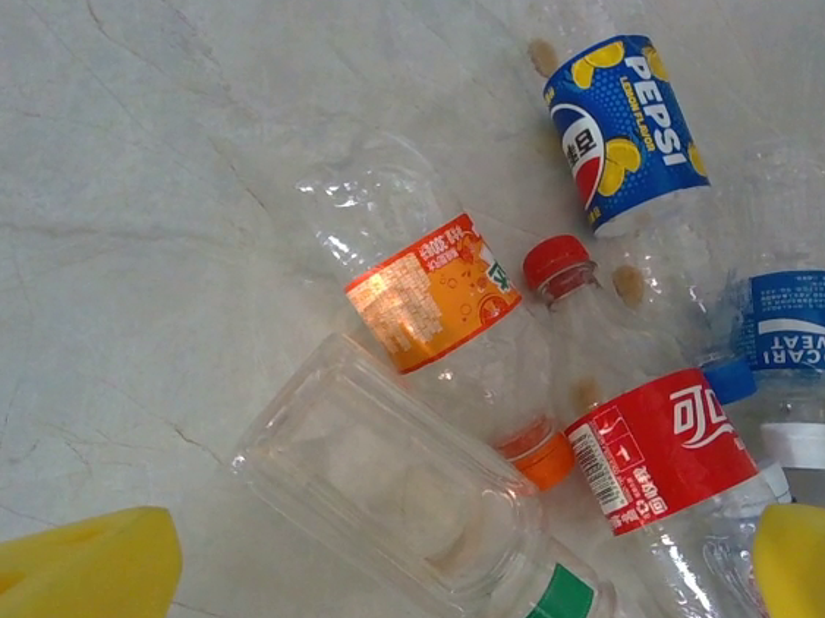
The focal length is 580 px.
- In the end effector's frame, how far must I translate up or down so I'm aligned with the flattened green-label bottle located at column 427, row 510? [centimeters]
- The up/down move of the end effector in its own frame that lines it up with the flattened green-label bottle located at column 427, row 510 is 6.8 centimeters down.
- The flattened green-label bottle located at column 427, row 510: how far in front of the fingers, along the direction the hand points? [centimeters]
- Looks like 7.5 centimeters.
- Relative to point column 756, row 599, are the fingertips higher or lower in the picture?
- In the picture, the fingertips appear higher than point column 756, row 599.
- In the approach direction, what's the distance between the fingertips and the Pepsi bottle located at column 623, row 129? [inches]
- Approximately 7.7 inches.
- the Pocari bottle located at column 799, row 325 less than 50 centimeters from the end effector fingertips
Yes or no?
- yes
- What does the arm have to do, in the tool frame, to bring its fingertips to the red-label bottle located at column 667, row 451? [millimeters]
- Using the gripper's own axes, the move from the fingertips to the red-label bottle located at column 667, row 451 is 74 millimeters right, 61 millimeters down and 96 millimeters forward.
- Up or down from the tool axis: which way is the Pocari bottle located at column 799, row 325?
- In the gripper's frame, pointing straight at the Pocari bottle located at column 799, row 325 requires the gripper to move down.
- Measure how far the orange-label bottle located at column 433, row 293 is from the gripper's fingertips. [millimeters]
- Something like 125 millimeters.
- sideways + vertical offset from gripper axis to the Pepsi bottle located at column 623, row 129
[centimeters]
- The alignment correction needed for the Pepsi bottle located at column 623, row 129 in the gripper's frame is 7.1 centimeters right and 3.7 centimeters up.
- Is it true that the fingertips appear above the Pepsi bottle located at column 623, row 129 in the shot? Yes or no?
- No.
